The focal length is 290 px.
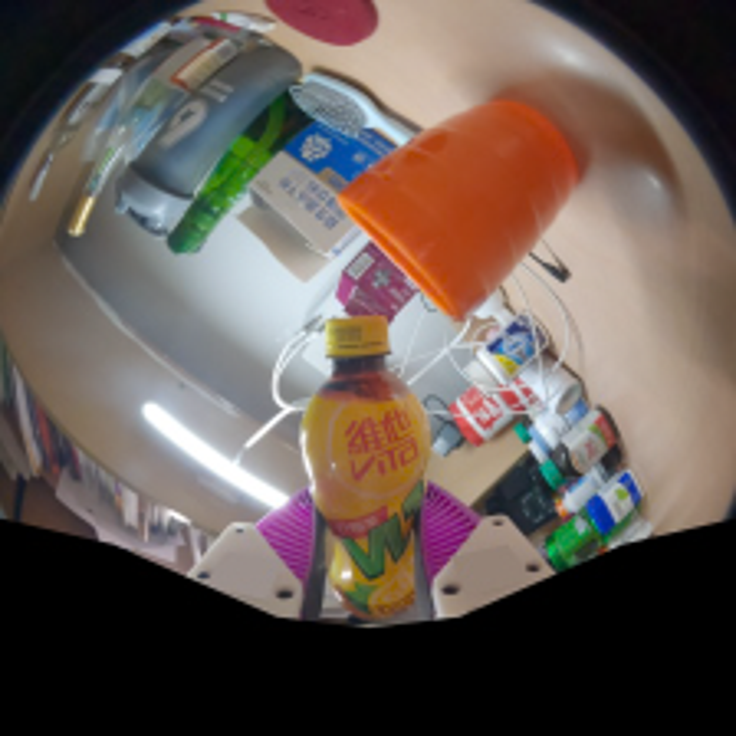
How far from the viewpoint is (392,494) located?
99 mm

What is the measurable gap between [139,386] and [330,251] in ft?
1.173

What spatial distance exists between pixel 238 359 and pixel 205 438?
0.229 metres

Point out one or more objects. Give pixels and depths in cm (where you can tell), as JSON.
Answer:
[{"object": "yellow drink bottle", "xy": [369, 461], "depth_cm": 9.6}, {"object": "pale table", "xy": [133, 330]}, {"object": "orange plastic cup", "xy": [468, 192], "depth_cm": 7.2}]

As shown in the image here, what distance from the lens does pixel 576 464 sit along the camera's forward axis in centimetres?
24.8

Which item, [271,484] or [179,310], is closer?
[271,484]

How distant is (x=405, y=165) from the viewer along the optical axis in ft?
0.242

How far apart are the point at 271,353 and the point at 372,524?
530mm

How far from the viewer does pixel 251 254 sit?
482mm

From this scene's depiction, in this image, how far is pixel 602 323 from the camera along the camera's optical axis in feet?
0.527

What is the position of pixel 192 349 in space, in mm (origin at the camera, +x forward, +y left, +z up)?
(550, 394, 37)

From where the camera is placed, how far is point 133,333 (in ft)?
1.272

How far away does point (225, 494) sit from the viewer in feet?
1.048

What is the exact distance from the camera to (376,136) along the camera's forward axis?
0.676 feet

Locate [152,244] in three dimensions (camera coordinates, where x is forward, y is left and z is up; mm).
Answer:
(426, 455, 255)

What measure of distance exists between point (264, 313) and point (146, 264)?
30.9 cm

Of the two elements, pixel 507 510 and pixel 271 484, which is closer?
pixel 271 484

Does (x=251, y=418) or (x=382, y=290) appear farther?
(x=251, y=418)
